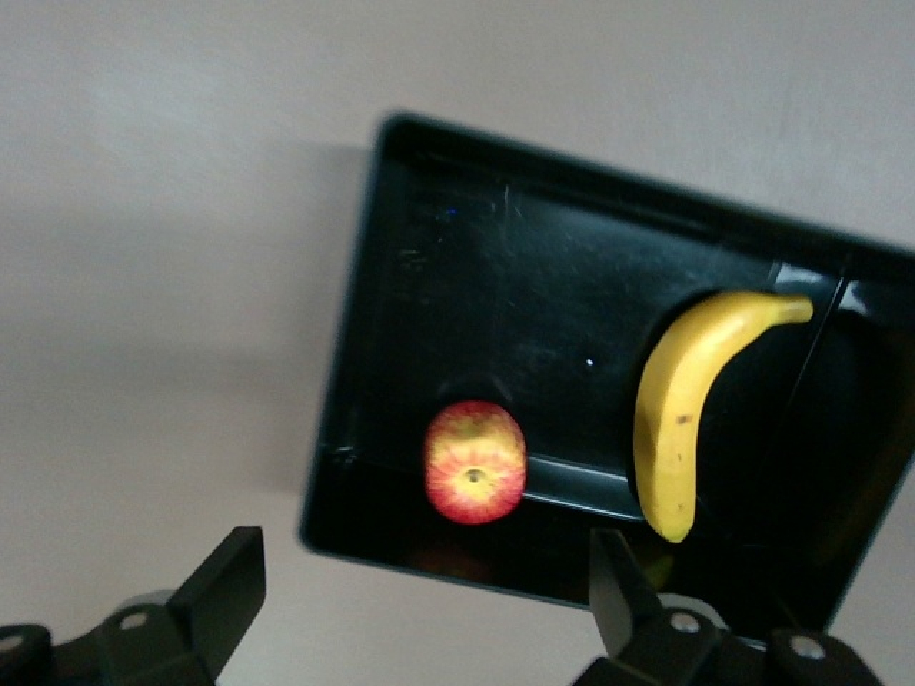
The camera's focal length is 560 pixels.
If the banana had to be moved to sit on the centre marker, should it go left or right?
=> left
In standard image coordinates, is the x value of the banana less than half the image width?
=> no
